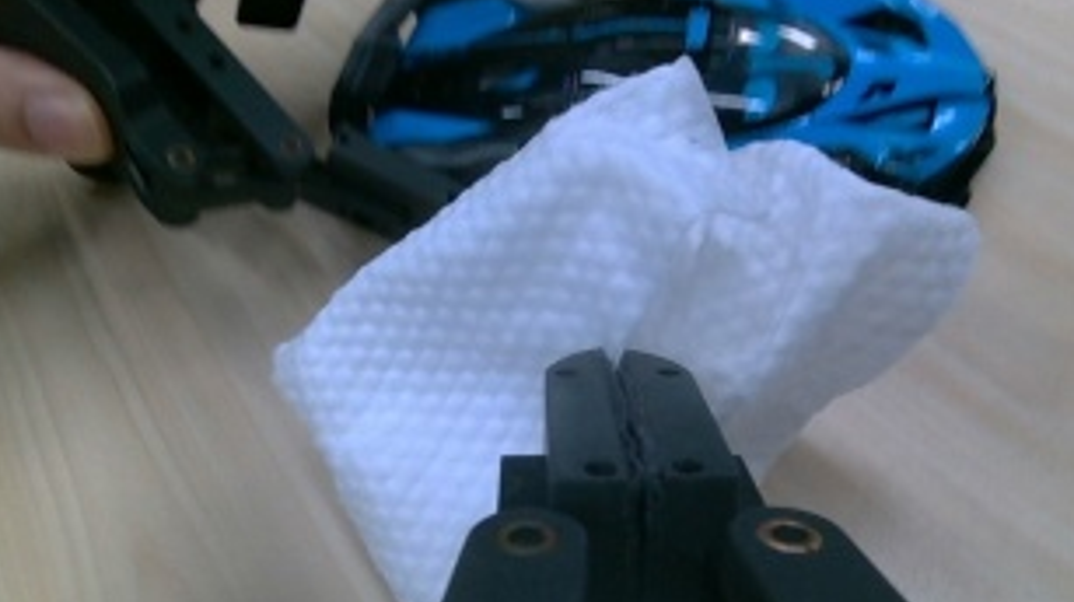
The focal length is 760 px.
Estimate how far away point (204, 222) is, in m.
0.23
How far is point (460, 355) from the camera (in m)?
0.11
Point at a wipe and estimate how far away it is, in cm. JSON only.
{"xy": [428, 348], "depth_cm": 10.7}
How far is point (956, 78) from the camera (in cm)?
16.2
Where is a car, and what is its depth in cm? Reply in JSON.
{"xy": [841, 64], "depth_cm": 16.5}
